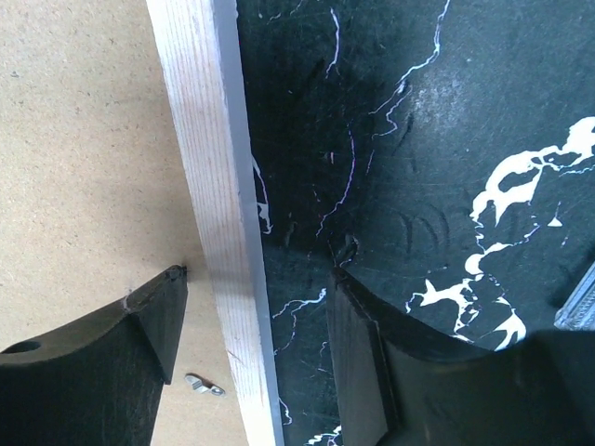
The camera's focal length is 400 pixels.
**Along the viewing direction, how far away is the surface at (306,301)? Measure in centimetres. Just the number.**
17.0

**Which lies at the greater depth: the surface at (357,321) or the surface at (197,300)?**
surface at (197,300)

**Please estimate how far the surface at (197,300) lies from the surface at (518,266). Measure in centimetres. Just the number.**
12.1

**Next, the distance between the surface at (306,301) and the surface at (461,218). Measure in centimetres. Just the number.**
6.9

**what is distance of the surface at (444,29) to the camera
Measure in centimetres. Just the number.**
10.4

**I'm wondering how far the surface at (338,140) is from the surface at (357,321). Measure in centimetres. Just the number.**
5.7

